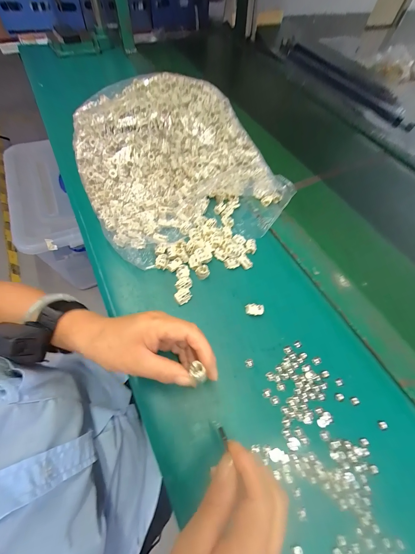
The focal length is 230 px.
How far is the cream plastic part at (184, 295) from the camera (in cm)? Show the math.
Edge pixels: (175, 299), (190, 292)
Actual size ≈ 2.6 cm
Apparent size = √((190 − 175)² + (299 − 292)²) = 17 px
Depth = focal length × actual size ÷ apparent size = 230 × 2.6 ÷ 17 = 35.2 cm
